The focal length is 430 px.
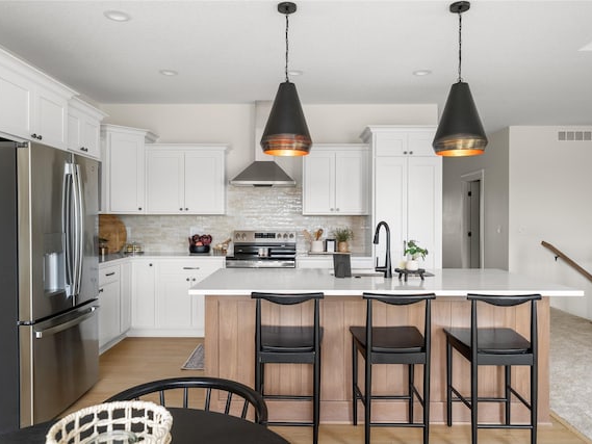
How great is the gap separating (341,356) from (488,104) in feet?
13.3

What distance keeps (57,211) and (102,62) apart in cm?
186

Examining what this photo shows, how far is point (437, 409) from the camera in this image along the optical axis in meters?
2.93

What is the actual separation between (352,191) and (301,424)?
3.26 meters

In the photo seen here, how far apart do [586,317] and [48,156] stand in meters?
7.67

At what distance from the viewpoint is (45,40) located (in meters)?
3.54

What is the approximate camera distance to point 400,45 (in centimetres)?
361

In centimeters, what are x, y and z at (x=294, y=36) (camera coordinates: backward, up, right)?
(-345, 149, -1)

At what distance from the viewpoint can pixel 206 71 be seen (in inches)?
170

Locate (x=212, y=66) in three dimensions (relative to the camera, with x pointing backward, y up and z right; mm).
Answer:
(-4153, 1508, -805)

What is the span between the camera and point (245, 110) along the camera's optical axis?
563 centimetres

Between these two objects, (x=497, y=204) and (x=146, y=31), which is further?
(x=497, y=204)

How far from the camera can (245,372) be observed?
293cm

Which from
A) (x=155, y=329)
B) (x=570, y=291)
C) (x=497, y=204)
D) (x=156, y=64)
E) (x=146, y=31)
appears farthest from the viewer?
(x=497, y=204)

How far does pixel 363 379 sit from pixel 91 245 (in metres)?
2.30

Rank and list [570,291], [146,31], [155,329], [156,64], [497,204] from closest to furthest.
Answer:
1. [570,291]
2. [146,31]
3. [156,64]
4. [155,329]
5. [497,204]

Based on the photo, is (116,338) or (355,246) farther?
(355,246)

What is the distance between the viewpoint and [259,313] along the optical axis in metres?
2.50

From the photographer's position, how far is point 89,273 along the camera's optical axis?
336cm

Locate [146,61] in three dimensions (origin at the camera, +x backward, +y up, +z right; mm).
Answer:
(-4034, 1505, -1407)

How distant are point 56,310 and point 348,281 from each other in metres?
2.00

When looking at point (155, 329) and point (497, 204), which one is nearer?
point (155, 329)

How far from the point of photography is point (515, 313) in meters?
2.92
